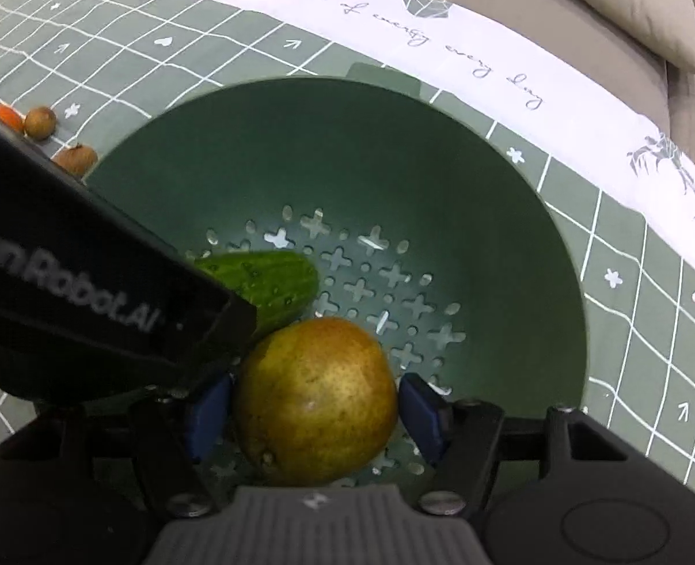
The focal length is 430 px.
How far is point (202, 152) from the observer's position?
17.6 cm

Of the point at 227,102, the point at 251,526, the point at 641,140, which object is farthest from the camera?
the point at 641,140

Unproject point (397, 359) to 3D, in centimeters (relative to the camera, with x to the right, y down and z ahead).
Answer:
(2.4, 3.8, 20.9)

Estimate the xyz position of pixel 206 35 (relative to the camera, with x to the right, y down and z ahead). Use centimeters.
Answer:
(-11.2, -20.2, 29.7)

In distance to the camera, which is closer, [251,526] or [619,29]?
[251,526]

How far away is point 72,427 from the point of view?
71mm

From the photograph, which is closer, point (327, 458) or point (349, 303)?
point (327, 458)

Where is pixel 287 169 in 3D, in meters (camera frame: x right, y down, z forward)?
(-0.029, -0.055, 0.202)

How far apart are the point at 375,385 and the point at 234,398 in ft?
0.139

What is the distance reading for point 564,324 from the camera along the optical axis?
0.146 metres

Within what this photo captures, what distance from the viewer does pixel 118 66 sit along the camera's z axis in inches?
10.75

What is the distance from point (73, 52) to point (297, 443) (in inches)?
14.54

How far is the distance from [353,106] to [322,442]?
137mm

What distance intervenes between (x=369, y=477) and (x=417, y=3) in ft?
1.310

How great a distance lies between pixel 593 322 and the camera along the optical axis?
0.229 metres

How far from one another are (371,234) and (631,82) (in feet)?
1.299

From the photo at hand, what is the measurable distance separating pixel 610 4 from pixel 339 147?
0.461 meters

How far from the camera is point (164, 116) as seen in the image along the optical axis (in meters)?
0.153

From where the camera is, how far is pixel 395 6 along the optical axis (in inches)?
13.52

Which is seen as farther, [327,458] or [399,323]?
[399,323]

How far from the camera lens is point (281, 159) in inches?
7.78

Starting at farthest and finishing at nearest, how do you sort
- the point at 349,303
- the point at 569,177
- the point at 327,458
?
the point at 569,177
the point at 349,303
the point at 327,458

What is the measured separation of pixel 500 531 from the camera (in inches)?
1.97
